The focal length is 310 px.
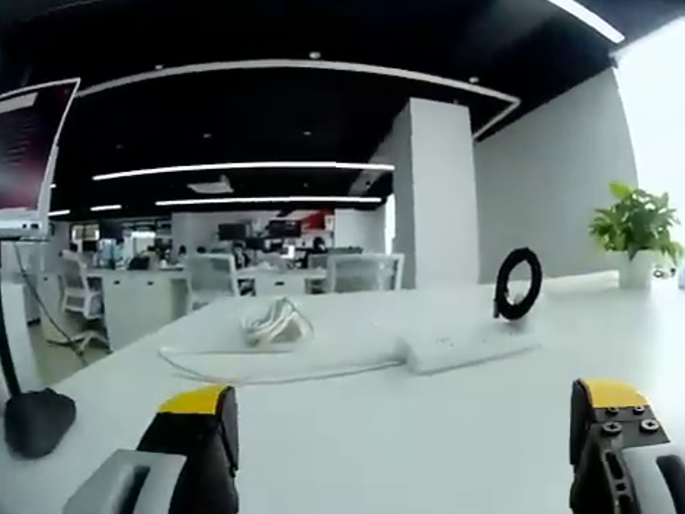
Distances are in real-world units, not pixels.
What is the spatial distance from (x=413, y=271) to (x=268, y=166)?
3.261 m

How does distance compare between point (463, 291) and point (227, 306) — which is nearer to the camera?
point (227, 306)

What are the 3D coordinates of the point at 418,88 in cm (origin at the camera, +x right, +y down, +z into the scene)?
(80.4, -194.2, 307.1)

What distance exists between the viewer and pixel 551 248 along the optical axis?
2575 mm

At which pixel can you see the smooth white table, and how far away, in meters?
[397, 492], 0.140 meters

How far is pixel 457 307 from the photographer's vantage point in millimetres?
702

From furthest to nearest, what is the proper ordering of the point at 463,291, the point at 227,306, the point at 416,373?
the point at 463,291
the point at 227,306
the point at 416,373

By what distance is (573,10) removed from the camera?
44.30 inches

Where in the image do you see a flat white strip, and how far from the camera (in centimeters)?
(467, 348), 33.8 centimeters

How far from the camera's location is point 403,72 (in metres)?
2.597

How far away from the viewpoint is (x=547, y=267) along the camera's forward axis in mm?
2644

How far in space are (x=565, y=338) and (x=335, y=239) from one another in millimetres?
5058

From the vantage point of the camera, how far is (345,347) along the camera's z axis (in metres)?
0.452

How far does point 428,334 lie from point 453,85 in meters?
3.146

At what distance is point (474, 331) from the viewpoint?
1.233 ft

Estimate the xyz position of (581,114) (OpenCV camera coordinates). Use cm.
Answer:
(217.7, -135.6, 200.0)

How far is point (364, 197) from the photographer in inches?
218.61

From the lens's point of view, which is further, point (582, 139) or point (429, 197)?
point (429, 197)

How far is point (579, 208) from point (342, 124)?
3214mm
